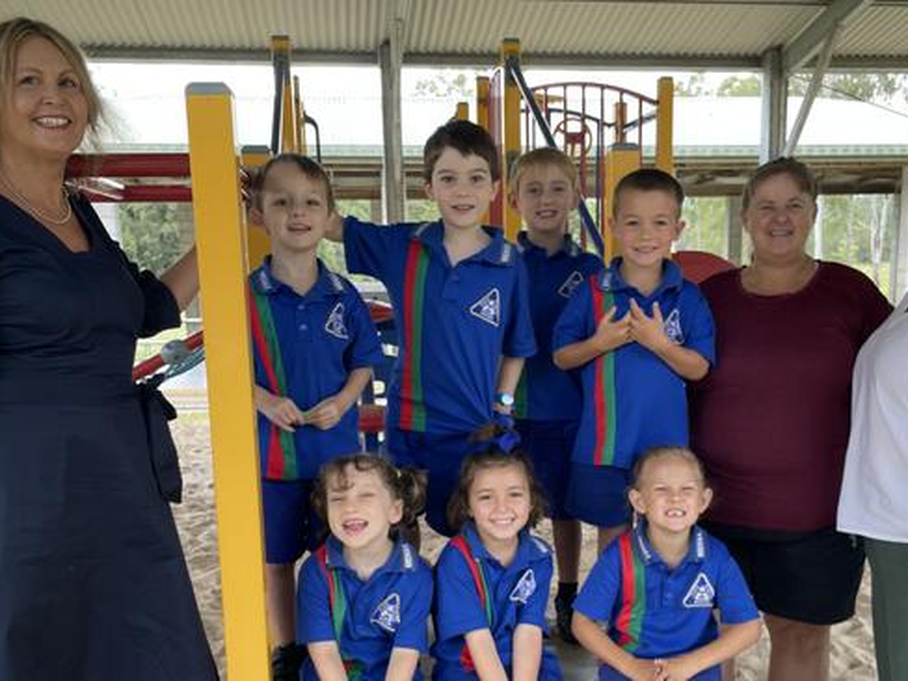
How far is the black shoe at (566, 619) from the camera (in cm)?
270.5
